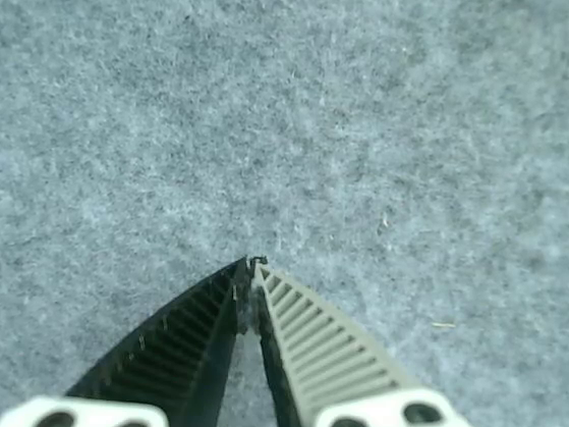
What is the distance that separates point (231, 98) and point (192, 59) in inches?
0.58

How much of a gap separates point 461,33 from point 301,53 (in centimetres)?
4.1

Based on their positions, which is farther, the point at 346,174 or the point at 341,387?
the point at 346,174

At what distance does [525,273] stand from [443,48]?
0.064m

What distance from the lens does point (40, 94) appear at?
0.414 feet

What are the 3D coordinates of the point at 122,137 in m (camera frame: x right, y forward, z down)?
(-0.045, 0.127, -0.021)

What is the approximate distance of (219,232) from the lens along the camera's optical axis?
0.128 meters

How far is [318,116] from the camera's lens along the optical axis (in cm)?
12.3

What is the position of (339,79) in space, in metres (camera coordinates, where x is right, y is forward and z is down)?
(0.015, 0.122, -0.035)

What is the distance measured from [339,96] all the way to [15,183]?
0.095 m

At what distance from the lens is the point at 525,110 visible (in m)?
0.120

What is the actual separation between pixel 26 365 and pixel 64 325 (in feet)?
0.058

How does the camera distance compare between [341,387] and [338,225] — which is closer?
[341,387]

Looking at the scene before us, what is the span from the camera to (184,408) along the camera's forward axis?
8.0cm

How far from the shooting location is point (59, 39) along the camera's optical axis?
0.406ft

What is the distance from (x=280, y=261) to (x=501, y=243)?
0.195 feet

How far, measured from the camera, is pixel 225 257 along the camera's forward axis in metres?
0.129

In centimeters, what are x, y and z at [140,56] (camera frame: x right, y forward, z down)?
(-3.9, 12.4, -4.3)

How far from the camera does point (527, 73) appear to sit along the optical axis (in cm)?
11.9

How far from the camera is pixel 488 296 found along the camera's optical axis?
0.129 meters

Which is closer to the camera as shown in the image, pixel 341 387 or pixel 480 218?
pixel 341 387
